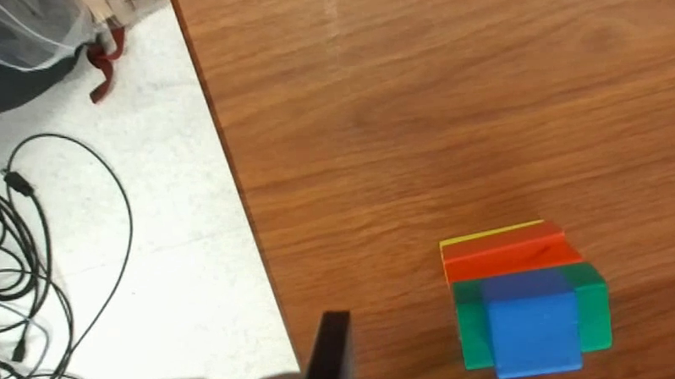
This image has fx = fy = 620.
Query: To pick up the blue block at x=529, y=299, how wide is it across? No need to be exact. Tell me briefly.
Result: Probably around 34 mm.
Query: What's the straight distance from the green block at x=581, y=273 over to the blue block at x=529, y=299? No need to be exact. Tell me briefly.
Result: Estimated: 35 mm.
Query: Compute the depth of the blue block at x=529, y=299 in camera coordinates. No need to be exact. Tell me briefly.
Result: The blue block at x=529, y=299 sits about 238 mm away.
